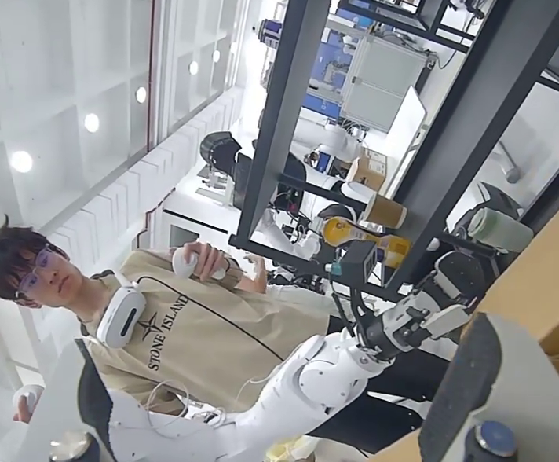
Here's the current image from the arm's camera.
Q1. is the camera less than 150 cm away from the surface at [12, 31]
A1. no

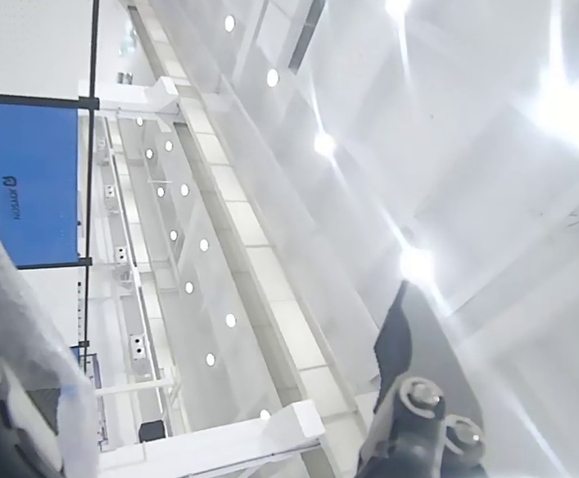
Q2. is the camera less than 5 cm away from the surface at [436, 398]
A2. no

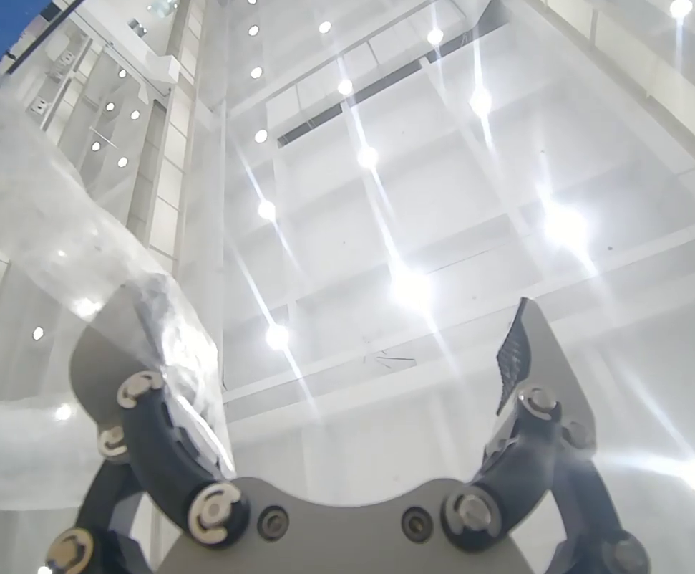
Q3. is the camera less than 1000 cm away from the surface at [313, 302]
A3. yes

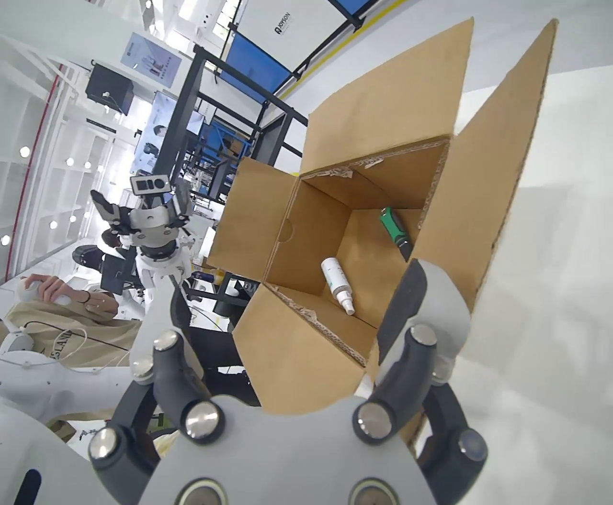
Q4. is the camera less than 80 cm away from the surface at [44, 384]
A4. yes

